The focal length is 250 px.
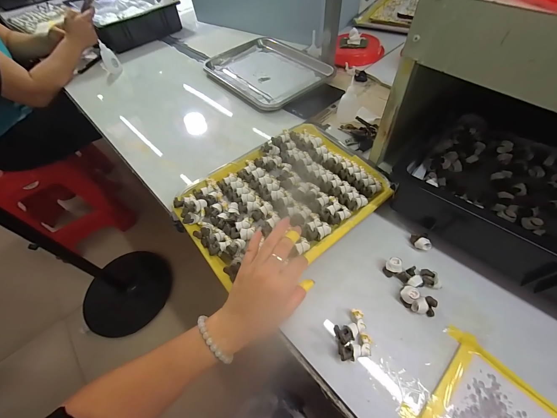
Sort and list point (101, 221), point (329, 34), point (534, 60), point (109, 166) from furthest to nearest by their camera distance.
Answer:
point (109, 166), point (101, 221), point (329, 34), point (534, 60)

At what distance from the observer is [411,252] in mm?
391

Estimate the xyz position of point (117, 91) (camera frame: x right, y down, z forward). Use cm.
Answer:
(-53.5, -38.8, 81.9)

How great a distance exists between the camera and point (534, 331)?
1.089ft

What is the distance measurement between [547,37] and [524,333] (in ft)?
1.156

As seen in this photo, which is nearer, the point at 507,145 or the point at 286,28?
the point at 507,145

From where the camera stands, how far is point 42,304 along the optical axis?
4.171ft

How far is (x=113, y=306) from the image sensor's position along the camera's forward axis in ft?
3.913

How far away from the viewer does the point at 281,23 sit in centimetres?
109.5

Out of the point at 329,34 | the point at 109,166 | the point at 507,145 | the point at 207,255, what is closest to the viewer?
the point at 207,255

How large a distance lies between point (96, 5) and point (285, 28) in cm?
81.8

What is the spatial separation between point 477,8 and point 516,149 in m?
0.325

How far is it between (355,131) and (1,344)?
180.4cm

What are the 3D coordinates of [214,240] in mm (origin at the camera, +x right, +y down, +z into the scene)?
(-102, 51, 392)

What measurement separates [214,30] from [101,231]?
116.0 cm

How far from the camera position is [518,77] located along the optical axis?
25.5 centimetres

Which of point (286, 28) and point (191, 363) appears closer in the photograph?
point (191, 363)

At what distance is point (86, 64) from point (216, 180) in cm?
81.7

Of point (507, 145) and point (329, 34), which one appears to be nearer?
point (507, 145)

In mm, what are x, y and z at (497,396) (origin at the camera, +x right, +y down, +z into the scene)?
(257, 220, 289)

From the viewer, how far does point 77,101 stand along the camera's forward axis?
29.22 inches

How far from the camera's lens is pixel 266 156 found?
51.5 cm

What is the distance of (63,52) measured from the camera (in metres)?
0.782
